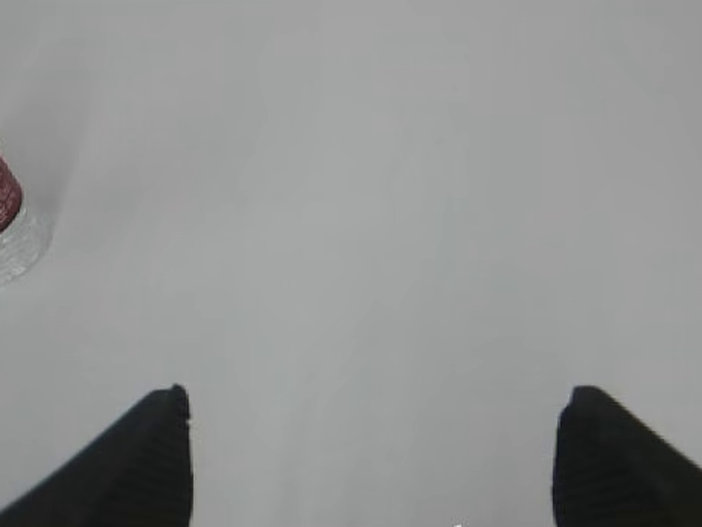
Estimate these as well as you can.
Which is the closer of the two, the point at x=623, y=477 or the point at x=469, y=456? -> The point at x=623, y=477
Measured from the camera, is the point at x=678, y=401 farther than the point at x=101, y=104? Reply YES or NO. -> NO
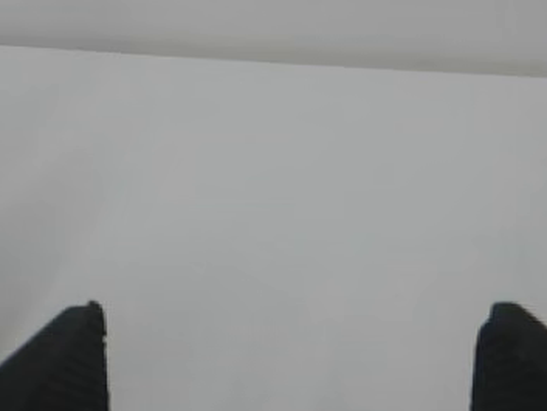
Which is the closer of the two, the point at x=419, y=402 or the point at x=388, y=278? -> The point at x=419, y=402
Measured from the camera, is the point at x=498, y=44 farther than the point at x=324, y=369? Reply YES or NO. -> YES
